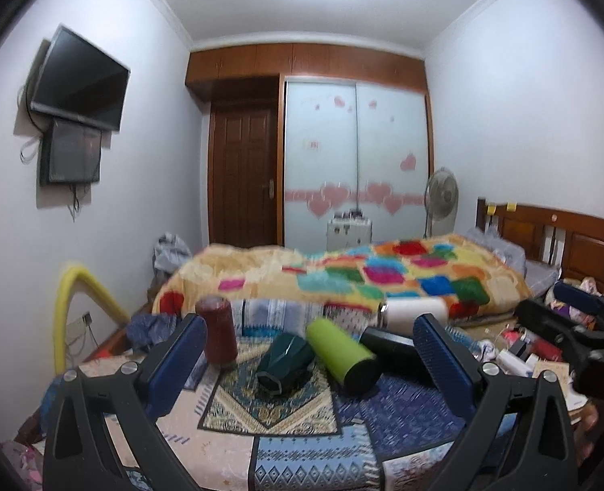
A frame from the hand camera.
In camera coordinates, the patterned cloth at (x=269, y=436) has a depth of 23.6 centimetres.
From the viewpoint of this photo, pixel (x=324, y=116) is 212.2 centimetres away.
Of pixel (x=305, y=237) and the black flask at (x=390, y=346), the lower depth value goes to the black flask at (x=390, y=346).
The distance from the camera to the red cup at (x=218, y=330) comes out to 35.4 centimetres.
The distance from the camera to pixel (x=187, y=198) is 241.6 centimetres.
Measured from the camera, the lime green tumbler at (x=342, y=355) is 33.4 centimetres away.
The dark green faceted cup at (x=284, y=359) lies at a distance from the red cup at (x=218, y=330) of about 11.2 centimetres.
